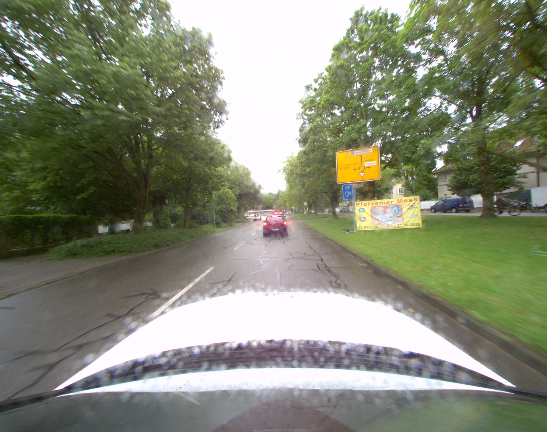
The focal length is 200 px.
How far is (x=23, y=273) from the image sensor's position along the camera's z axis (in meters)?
6.64

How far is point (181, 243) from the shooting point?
13391 mm

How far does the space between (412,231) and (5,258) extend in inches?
706

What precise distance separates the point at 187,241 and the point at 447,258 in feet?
46.3

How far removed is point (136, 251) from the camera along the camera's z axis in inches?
397

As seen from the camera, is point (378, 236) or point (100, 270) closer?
point (100, 270)

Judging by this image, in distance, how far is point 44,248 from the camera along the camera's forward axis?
33.0 feet

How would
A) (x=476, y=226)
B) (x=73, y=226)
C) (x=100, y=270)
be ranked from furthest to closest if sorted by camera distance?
(x=73, y=226)
(x=476, y=226)
(x=100, y=270)

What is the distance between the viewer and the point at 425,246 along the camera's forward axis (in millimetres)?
6645

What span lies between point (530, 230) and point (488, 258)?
4.37 metres

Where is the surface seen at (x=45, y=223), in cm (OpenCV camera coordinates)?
(-1172, 43, 1036)

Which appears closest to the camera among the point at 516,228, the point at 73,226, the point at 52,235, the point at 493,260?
the point at 493,260

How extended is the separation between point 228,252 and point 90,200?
1137 cm

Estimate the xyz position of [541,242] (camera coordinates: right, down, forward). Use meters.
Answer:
(7.51, 0.77, 5.81)

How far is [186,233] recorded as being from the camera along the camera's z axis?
50.3 feet

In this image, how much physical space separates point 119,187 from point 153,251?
6680 millimetres

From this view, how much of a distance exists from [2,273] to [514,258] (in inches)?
570

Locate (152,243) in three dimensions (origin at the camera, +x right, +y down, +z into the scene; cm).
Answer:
(-670, 153, 1099)

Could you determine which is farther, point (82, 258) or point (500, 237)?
point (82, 258)

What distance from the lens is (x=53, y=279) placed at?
19.2 ft

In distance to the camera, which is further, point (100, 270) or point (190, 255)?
point (190, 255)

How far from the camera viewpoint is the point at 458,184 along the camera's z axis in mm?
27714

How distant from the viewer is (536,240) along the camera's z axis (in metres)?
6.05
